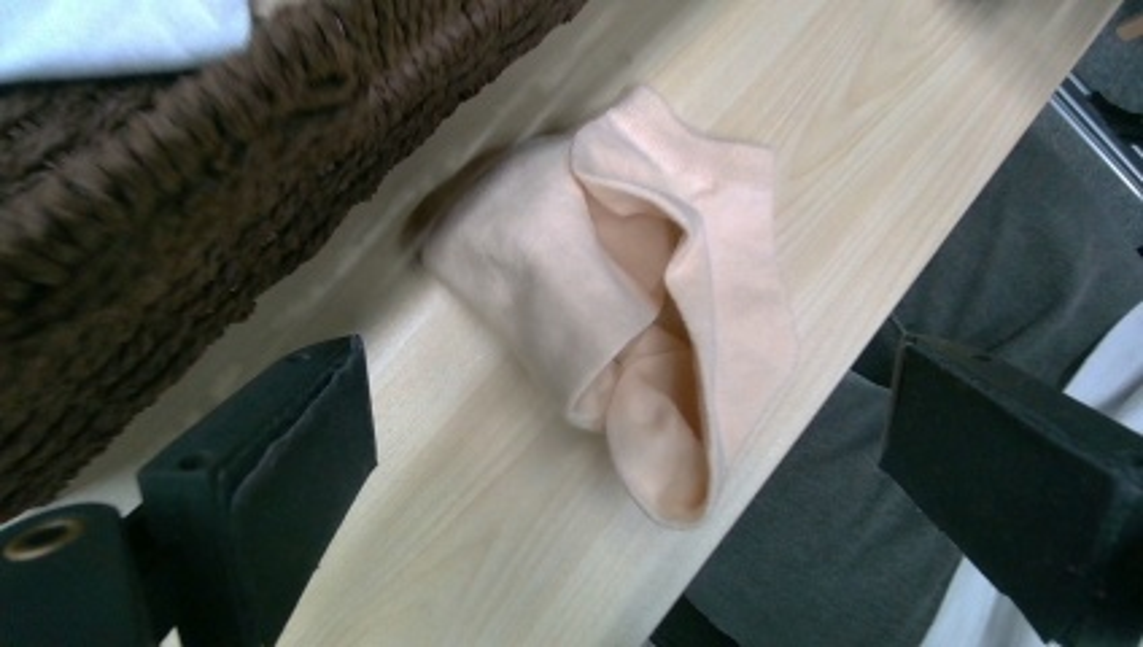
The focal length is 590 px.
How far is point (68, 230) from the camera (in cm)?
8.0
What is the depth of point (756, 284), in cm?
22.4
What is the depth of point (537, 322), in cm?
19.7
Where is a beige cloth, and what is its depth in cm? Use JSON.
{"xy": [602, 246], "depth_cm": 19.8}
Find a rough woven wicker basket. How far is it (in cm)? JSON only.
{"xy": [184, 181], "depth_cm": 9.0}
